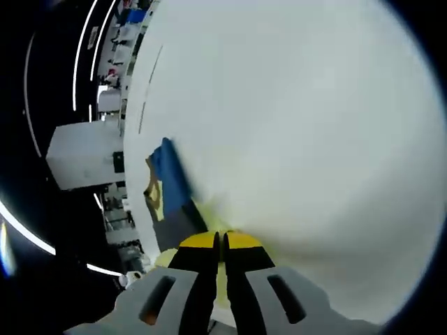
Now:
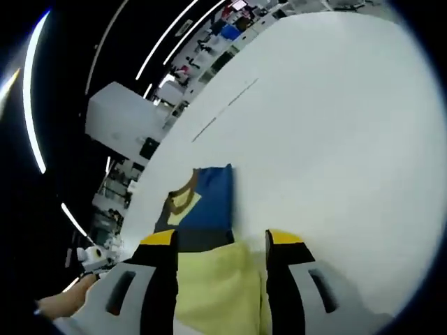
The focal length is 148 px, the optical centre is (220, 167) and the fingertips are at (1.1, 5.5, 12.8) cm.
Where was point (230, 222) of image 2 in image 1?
[189, 194]
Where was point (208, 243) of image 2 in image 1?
[186, 221]
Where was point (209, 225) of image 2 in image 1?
[177, 205]
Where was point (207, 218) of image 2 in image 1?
[174, 199]
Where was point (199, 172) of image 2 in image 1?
[150, 160]
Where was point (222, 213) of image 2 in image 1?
[181, 188]
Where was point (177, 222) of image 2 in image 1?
[162, 216]
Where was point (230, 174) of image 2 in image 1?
[171, 148]
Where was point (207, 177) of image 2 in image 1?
[157, 161]
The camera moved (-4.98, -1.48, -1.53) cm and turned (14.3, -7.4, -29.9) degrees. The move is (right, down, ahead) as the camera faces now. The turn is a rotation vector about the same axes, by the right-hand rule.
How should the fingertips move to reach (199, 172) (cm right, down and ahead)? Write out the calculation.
Match in image 1: (150, 160)
Lens distortion: too large to triangulate
Estimated depth ≈ 29.5 cm
Right of the camera = (x - centre x) · depth / focal length = (199 - 220) · 29.5 / 148 = -4.2 cm
Down from the camera = (y - centre y) · depth / focal length = (172 - 167) · 29.5 / 148 = 1.0 cm
Offset = (right, down, depth) - fingertips = (-4.2, 1.0, 29.5) - (1.1, 5.5, 12.8) = (-5.3, -4.5, 16.7) cm
Would the fingertips close on that exact spot? no
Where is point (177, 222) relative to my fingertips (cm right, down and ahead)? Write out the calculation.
Match in image 1: (162, 216)
Lens distortion: too large to triangulate
Estimated depth ≈ 29.5 cm
Right of the camera ≈ -9.5 cm
Down from the camera ≈ 12.0 cm
Offset = (right, down, depth) - fingertips = (-9.5, 12.0, 29.5) - (1.1, 5.5, 12.8) = (-10.6, 6.5, 16.7) cm
Would the fingertips close on that exact spot? no
